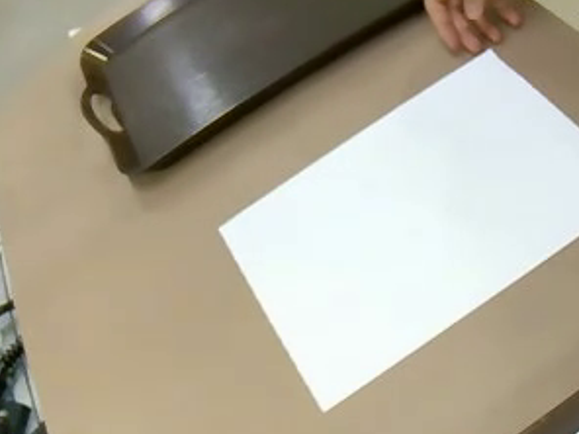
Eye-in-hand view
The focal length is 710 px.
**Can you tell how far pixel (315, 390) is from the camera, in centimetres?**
About 50.5 cm.

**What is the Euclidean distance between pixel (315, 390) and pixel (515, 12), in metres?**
About 0.402 m.

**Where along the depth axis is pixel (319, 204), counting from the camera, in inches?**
About 23.7 in.

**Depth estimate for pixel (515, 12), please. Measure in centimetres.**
About 64.0 cm.

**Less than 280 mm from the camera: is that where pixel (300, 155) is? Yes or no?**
No.

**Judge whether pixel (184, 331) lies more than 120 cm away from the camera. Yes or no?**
No.

